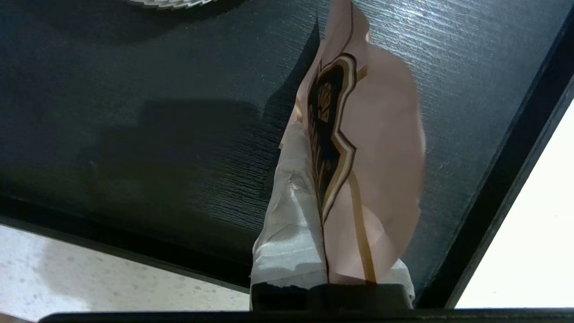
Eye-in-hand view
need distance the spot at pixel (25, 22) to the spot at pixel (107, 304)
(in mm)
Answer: Just about 139 millimeters.
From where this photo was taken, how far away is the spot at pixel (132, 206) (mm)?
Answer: Looks like 130 millimeters.
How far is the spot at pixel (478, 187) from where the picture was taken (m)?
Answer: The spot at pixel (478, 187) sits about 0.123 meters away.
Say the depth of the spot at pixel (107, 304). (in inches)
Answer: About 6.1 inches from the camera.
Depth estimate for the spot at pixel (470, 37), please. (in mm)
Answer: About 106 millimeters.
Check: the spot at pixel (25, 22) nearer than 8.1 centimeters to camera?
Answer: no
